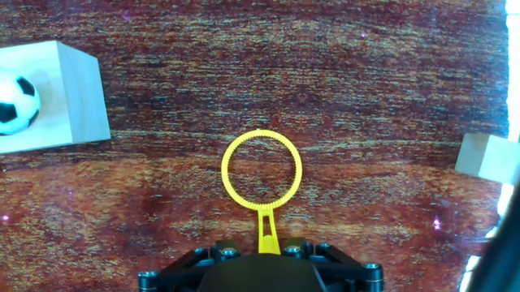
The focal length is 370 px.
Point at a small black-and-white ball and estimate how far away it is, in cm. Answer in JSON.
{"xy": [16, 103], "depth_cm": 18.0}
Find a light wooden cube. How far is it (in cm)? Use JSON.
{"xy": [70, 96], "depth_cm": 21.4}
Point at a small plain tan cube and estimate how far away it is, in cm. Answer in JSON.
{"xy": [485, 156], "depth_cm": 25.0}
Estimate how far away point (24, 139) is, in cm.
20.6
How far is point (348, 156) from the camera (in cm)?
27.6
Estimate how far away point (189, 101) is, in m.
0.269
